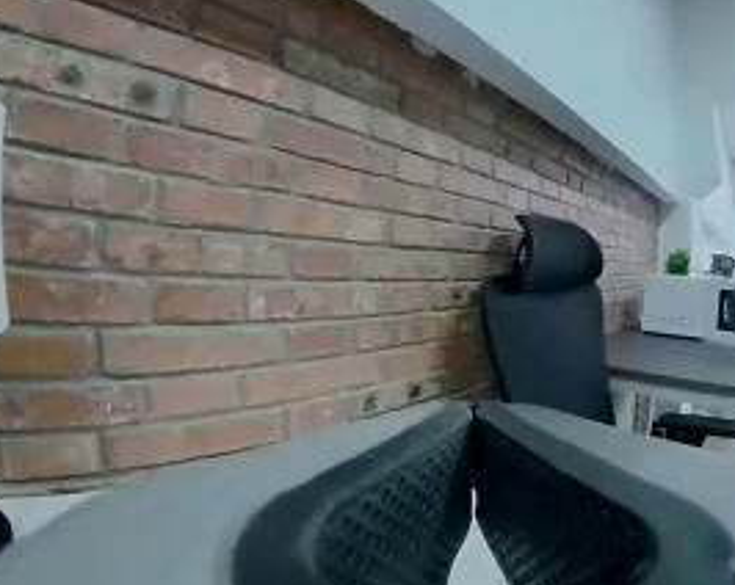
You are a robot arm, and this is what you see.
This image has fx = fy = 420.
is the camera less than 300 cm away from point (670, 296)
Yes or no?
yes

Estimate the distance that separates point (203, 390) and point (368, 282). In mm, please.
294 mm

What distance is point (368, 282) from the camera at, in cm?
69.2 cm

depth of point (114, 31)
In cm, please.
39.6 cm

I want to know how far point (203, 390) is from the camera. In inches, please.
21.3 in

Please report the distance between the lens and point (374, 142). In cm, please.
65.5 cm

